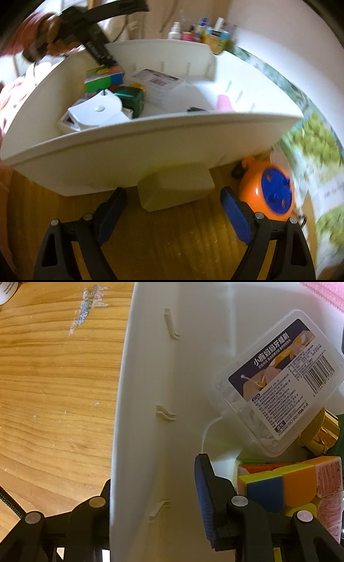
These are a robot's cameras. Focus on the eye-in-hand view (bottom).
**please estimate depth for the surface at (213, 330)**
roughly 15.0 centimetres

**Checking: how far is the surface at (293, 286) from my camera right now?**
roughly 14.8 centimetres

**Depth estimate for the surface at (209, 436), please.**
roughly 14.3 centimetres

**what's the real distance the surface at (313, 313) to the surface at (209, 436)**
roughly 14.4 centimetres

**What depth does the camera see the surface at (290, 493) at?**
roughly 8.5 centimetres

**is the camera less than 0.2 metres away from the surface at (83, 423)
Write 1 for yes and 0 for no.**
1

